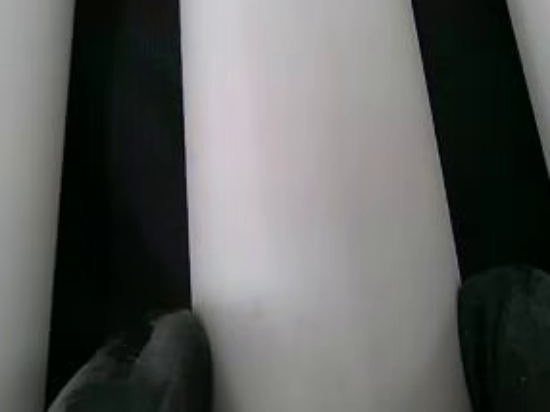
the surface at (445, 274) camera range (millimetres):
93
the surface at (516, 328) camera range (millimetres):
80
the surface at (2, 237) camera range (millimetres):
100
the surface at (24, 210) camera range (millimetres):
104
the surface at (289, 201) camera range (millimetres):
93
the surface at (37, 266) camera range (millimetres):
104
